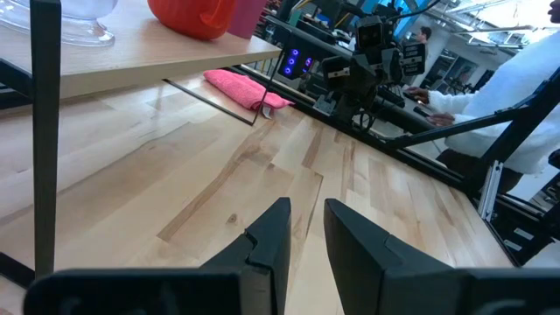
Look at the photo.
How much distance separates the camera from the surface at (310, 167)? Measure in cm. Tell me briefly.
Answer:
Estimated at 56.5 cm.
Which is more close to camera, the surface at (27, 267) or the surface at (277, 175)? Answer in a sentence.
Answer:
That's the surface at (27, 267).
Who's farther from the camera here, the surface at (385, 184) or the surface at (317, 20)? Answer in a sentence.
Answer:
The surface at (317, 20) is the more distant one.
what's the real distance the surface at (277, 175) to the surface at (317, 20)
Measure in cm. Answer in a sentence.
Answer:
I get 106.4 cm.
Say whether the surface at (338, 218) is located less than 17 cm from the camera that shot this.
Answer:
Yes
Let me know the depth of the surface at (47, 45). Measure in cm. Tell me briefly.
Answer:
11.9 cm from the camera.
How far is the surface at (47, 45) located from the surface at (310, 167)? Measure in cm. Tell me briefly.
Answer:
roughly 47.7 cm
